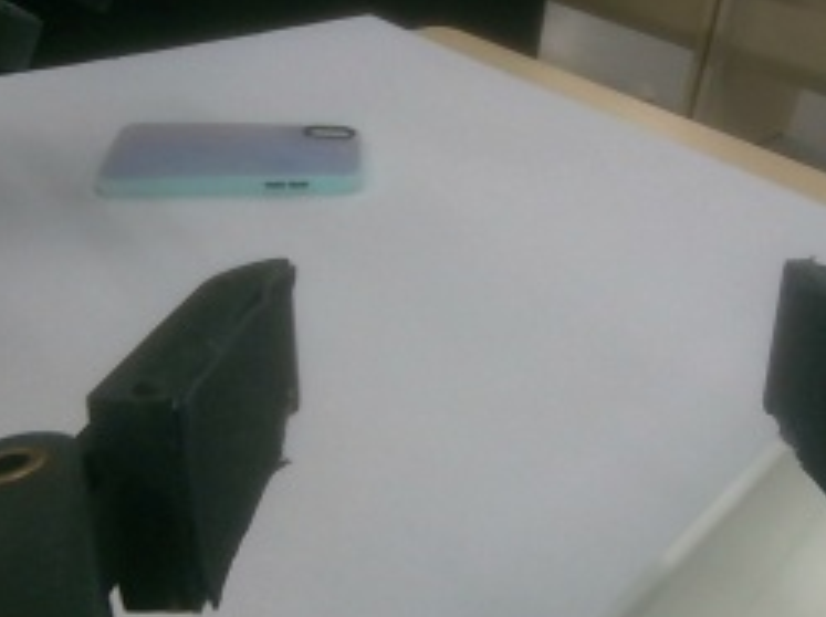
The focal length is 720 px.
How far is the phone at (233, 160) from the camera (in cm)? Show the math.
True size: about 14.5 cm
Opposite edges: (104, 160), (359, 160)
Size in pixels = 359 - 104 = 255 px
Distance = focal length * true size / size in pixels = 720 * 14.5 / 255 = 40.9 cm
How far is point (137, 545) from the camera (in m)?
0.069
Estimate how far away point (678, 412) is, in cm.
28.4
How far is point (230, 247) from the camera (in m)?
0.360
